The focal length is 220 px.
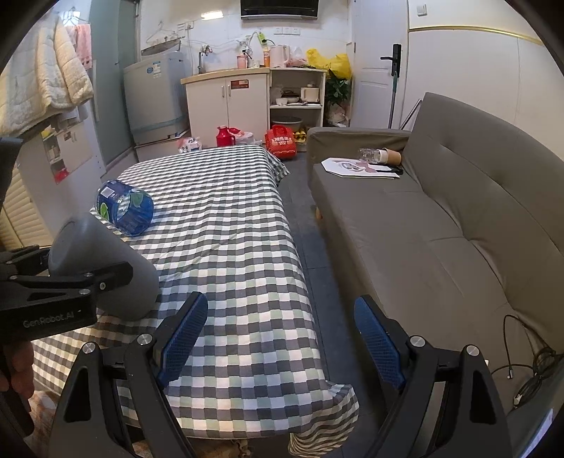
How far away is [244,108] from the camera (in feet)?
5.262

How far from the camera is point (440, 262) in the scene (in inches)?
19.72

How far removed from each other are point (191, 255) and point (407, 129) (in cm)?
132.4

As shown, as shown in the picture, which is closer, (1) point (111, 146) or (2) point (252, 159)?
(2) point (252, 159)

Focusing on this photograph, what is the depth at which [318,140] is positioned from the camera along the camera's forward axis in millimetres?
953

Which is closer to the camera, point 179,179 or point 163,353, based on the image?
point 163,353

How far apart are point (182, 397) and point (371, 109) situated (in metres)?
1.946

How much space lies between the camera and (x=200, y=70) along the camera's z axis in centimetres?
154.7

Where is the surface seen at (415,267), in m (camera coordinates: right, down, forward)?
(0.350, 0.082, 0.493)

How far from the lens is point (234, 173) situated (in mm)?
406

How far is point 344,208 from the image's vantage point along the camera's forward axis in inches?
27.13

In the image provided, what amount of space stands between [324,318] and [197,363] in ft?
2.143

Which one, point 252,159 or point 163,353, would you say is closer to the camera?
point 163,353

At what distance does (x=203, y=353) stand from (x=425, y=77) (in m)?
1.416

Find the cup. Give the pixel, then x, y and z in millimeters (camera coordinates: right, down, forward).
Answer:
[116,260], at (-132, 19, 136)

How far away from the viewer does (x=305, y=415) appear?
120 millimetres

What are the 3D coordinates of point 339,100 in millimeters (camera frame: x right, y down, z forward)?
(551, -1312, 1738)

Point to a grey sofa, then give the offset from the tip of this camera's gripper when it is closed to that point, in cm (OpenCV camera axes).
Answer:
(441,218), offset (59.8, -10.4, 53.0)

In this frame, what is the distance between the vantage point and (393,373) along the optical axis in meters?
0.062
